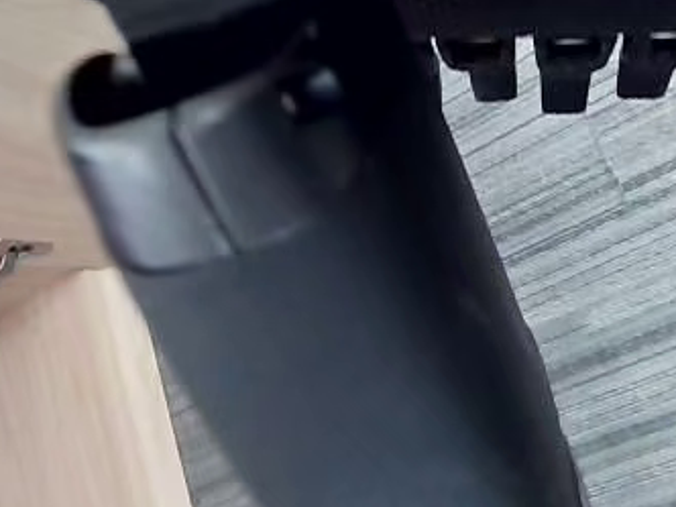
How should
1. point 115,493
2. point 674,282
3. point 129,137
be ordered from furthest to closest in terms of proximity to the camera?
1. point 115,493
2. point 674,282
3. point 129,137

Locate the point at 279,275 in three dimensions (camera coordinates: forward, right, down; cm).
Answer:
(5.3, -0.5, 0.2)

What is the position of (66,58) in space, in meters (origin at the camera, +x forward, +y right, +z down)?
(0.524, -0.206, -0.153)

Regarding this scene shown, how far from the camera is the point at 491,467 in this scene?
6.3 centimetres

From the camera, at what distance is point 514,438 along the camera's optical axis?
6.5cm

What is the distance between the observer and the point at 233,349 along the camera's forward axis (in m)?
0.06

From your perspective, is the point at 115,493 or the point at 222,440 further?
the point at 115,493

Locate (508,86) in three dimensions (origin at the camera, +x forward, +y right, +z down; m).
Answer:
(0.131, 0.037, -0.037)

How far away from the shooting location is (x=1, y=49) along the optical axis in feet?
1.63

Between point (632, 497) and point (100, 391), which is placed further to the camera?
point (100, 391)

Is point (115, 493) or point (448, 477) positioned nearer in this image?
point (448, 477)

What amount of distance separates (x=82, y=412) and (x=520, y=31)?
0.83 metres

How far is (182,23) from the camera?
0.05 metres

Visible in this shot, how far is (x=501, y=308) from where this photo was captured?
64 mm

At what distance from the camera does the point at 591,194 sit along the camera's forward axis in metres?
0.57

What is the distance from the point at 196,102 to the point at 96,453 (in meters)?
0.83

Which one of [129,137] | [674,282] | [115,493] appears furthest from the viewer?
[115,493]

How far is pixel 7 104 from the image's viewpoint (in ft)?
1.79

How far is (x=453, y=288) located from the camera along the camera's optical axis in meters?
0.06

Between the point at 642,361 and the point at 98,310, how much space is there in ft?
2.00

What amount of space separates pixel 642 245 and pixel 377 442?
554mm

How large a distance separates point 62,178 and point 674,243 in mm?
579

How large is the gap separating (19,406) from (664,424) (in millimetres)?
744
